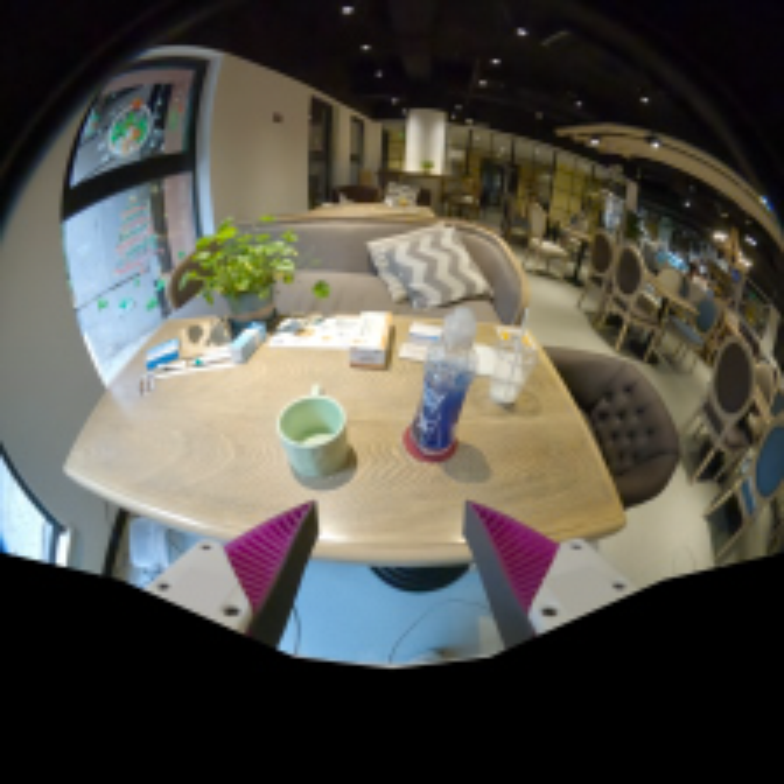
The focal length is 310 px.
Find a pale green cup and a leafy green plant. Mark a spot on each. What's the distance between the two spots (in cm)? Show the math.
Pale green cup: pixel (313, 432), depth ≈ 48.6 cm
Leafy green plant: pixel (232, 264), depth ≈ 60.8 cm
Offset across the image ≈ 44.5 cm
Depth offset = 60.8 - 48.6 = 12.2 cm
Total distance = √(offset across the image² + depth offset²) = √(44.5² + 12.2²) = 46.1 cm
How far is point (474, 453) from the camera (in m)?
0.488
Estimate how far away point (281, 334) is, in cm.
73.1
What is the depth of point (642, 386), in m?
0.758
